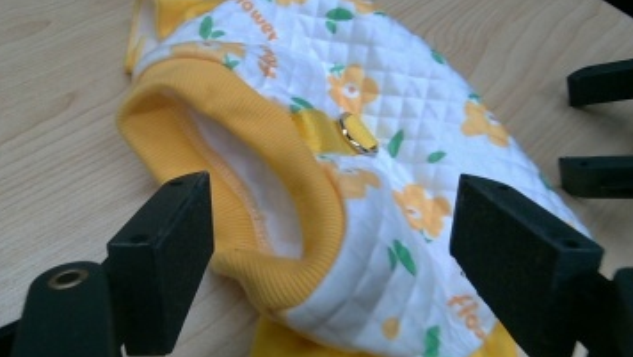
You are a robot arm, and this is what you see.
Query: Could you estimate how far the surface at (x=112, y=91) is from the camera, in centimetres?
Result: Around 19 cm
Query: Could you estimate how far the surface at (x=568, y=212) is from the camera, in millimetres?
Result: Around 173 mm
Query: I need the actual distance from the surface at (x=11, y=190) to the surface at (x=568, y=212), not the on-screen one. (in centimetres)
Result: Around 24 cm
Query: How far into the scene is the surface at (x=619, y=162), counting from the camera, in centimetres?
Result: Around 18 cm
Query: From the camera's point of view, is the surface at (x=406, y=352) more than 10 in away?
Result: Nope
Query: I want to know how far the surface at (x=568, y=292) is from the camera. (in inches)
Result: Around 3 in
